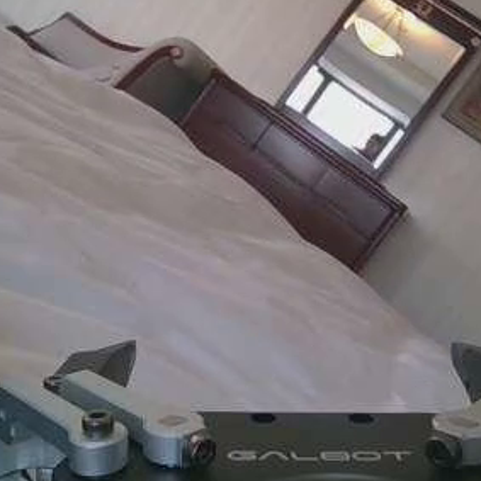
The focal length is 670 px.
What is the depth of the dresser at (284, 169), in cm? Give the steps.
True span ≈ 112.4 cm
Edges: (194, 104), (381, 239)
Span in pixels = √((381 − 194)² + (239 − 104)²) = 231 px
Distance = focal length × true span / span in pixels = 670 × 112.4 / 231 = 326.0 cm
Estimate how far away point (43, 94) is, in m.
0.896
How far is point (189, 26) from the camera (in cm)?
384.6
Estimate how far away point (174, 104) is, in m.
3.427
